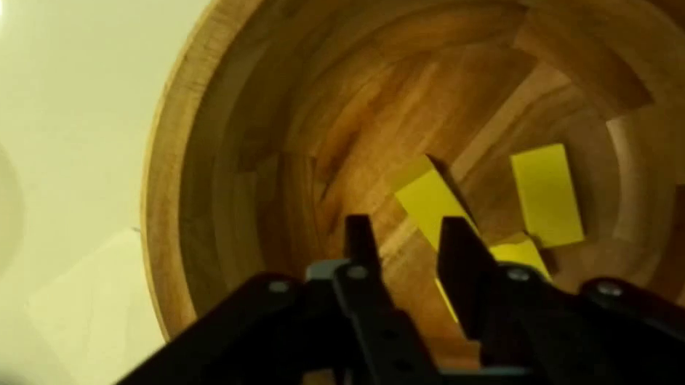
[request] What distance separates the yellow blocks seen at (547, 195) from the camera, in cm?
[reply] roughly 26.3 centimeters
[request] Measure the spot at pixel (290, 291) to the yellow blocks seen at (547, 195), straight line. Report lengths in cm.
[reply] roughly 18.2 centimeters
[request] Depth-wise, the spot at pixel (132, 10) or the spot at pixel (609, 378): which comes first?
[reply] the spot at pixel (609, 378)
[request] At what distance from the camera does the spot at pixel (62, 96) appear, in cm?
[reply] roughly 38.4 centimeters
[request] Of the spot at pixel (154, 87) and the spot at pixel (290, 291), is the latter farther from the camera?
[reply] no
